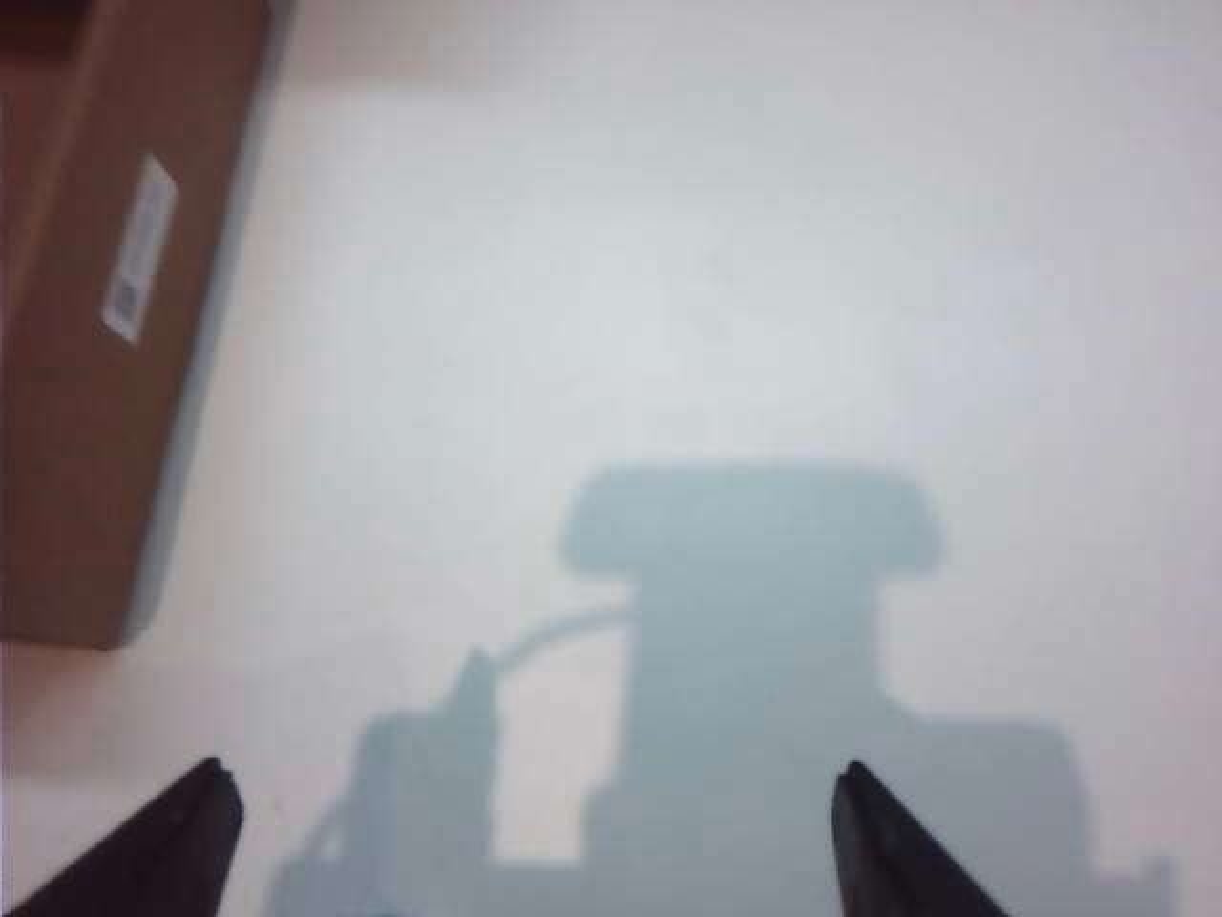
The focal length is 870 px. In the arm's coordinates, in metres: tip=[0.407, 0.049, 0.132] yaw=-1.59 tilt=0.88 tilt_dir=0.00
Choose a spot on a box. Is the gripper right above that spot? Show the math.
Box: pixel (125, 94)
Going straight down, the gripper lands at: (593, 773)
Gap right in the picture ~ -0.104 m
Gap up in the picture ~ 0.137 m
Picture right, in the arm's axes = (cos(yaw), sin(yaw)) = (cos(-1.59), sin(-1.59)) = (-0.019, -1.000)
Picture up, in the arm's axes = (-sin(yaw), cos(yaw)) = (1.000, -0.019)
Move = gap right * picture right + gap up * picture up = -0.104 * (-0.019, -1.000) + 0.137 * (1.000, -0.019) = (0.139, 0.101) m
New position = tip + move = (0.407, 0.049) + (0.139, 0.101) = (0.546, 0.150) m
Length of the move = sqrt(0.139**2 + 0.101**2) = 0.172 m
Lined up (within 0.02 m)? 0.172 >= 0.02, so no
